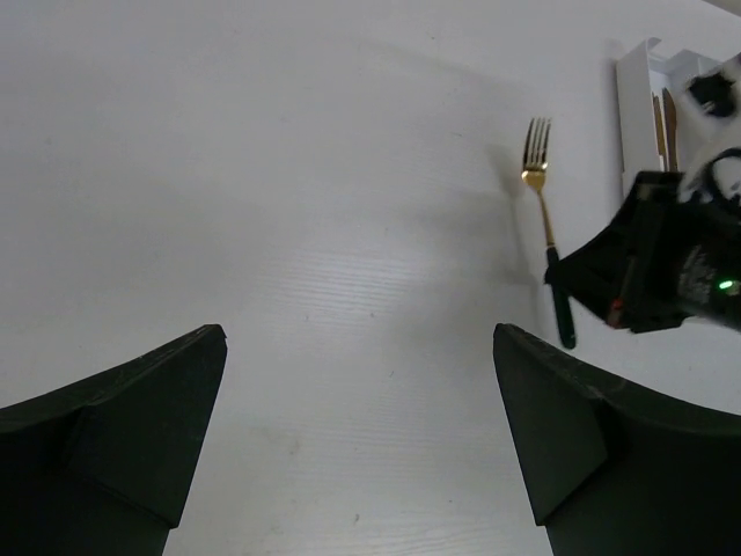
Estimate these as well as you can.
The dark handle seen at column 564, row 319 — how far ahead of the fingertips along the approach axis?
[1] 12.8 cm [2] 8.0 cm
[1]
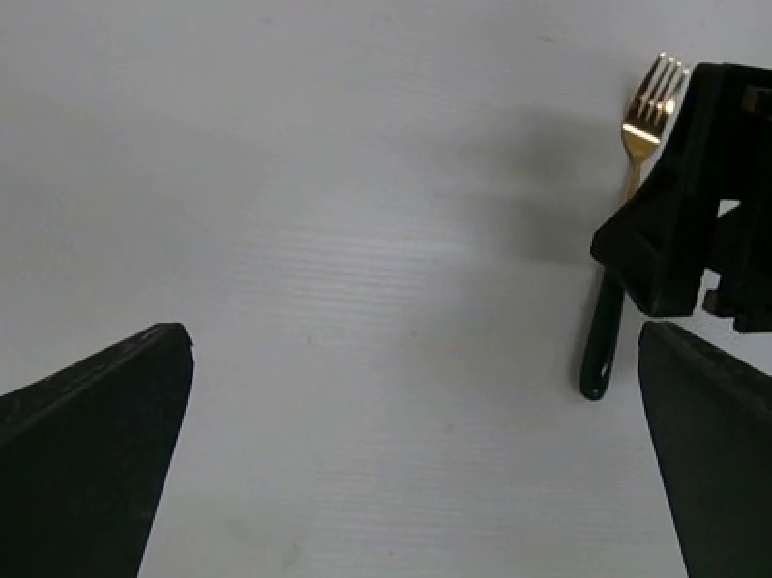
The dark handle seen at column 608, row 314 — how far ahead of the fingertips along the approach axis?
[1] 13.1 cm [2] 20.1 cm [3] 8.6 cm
[1]
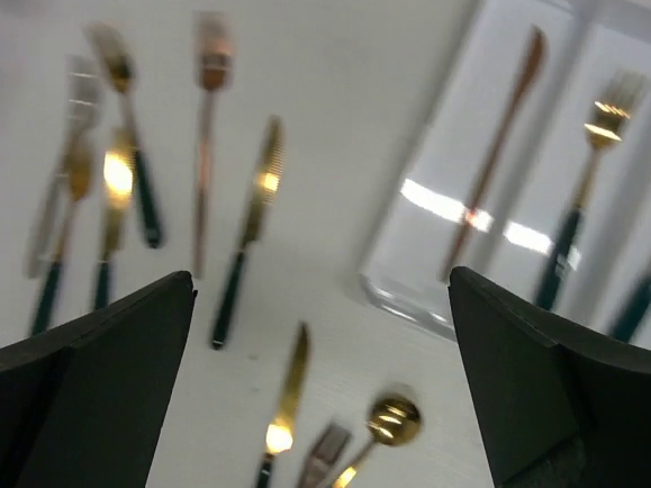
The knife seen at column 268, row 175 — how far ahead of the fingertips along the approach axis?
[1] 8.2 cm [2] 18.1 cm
[2]
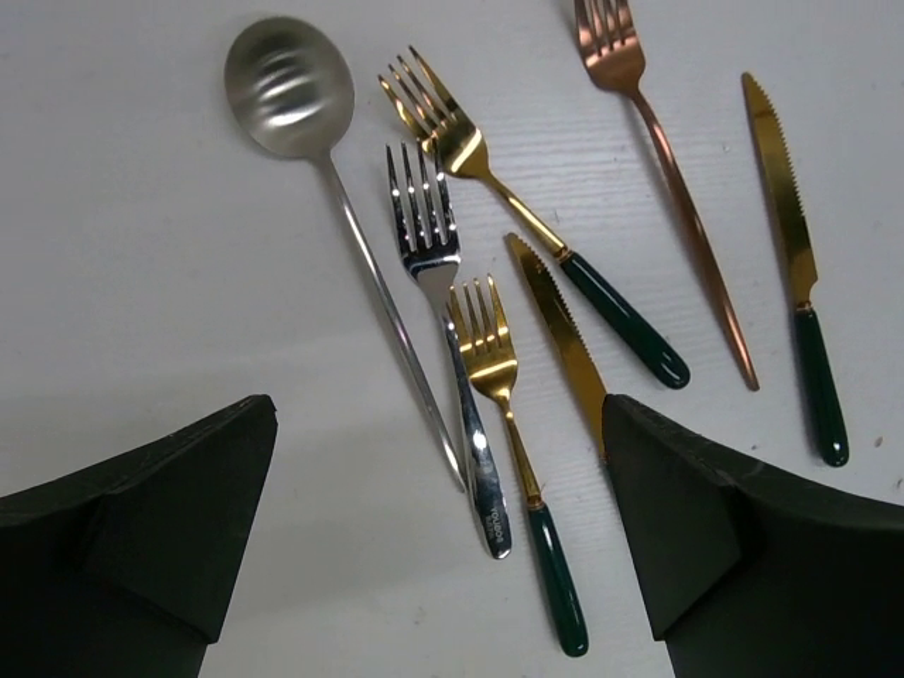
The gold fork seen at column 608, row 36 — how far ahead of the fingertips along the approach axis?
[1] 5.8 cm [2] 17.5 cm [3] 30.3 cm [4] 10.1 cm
[2]
